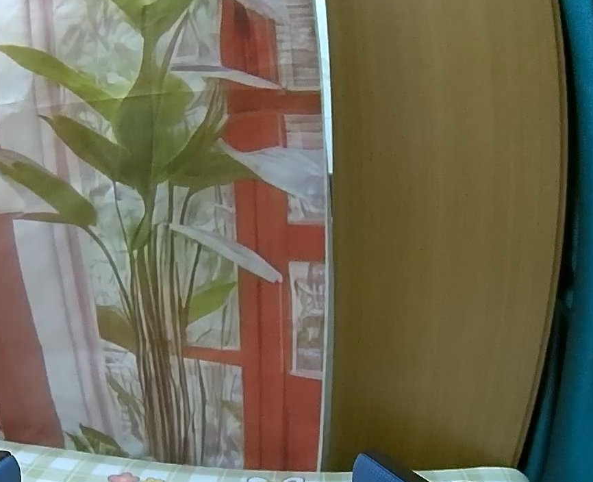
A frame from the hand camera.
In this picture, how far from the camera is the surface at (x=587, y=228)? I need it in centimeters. Around 54.5 centimeters
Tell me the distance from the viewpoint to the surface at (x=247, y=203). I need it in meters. Around 0.594 meters
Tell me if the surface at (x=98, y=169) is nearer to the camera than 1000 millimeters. Yep
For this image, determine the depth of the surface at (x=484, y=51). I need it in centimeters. Around 57.3 centimeters
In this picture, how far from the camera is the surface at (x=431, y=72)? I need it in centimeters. Around 59.0 centimeters
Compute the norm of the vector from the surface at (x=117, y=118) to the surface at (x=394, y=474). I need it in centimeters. Around 54.4 centimeters
